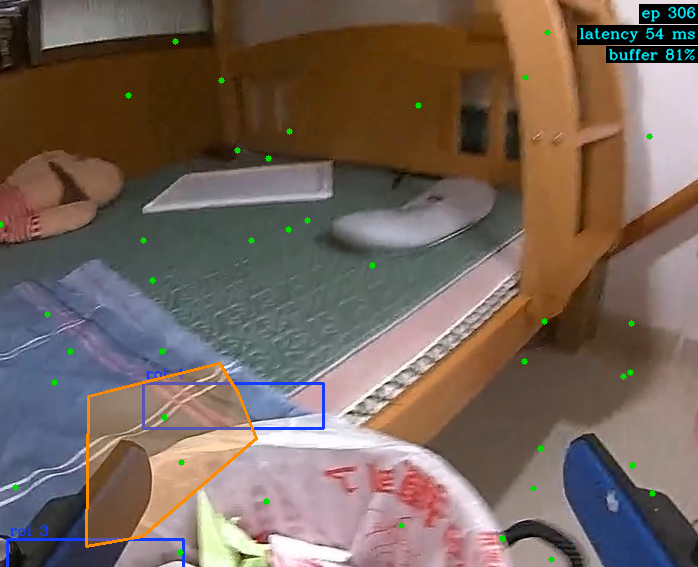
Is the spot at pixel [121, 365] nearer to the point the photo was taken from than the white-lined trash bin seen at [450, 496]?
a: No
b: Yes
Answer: a
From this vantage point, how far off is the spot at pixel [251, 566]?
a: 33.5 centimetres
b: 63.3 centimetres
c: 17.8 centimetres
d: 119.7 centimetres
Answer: a
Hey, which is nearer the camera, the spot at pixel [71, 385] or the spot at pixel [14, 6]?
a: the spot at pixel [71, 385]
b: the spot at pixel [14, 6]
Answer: a
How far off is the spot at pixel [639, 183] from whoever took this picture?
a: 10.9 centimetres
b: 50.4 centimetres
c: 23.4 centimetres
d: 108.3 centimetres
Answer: d
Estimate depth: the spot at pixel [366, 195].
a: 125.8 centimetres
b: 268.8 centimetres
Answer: a
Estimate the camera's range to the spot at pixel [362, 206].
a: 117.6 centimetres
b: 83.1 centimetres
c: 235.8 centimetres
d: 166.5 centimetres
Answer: a
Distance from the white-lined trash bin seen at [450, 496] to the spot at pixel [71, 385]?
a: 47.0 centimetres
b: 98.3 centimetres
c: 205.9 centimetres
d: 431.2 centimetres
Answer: a
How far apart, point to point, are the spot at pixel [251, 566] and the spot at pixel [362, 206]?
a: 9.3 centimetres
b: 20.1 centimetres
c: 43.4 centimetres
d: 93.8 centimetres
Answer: d
